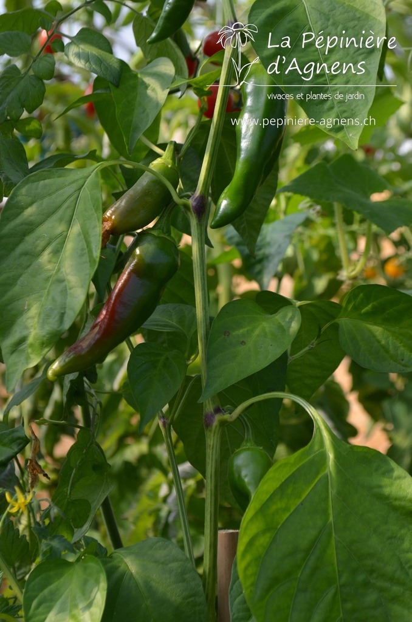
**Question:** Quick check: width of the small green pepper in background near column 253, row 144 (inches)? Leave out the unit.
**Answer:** 1.0

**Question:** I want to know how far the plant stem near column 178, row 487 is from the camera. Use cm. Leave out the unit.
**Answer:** 56.4

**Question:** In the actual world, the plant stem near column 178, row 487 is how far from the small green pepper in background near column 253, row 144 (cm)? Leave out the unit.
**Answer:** 20.3

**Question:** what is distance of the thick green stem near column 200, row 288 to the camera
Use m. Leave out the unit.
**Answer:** 0.541

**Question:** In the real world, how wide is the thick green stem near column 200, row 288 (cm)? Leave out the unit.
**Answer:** 0.7

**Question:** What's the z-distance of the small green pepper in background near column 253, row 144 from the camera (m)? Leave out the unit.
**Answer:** 0.568

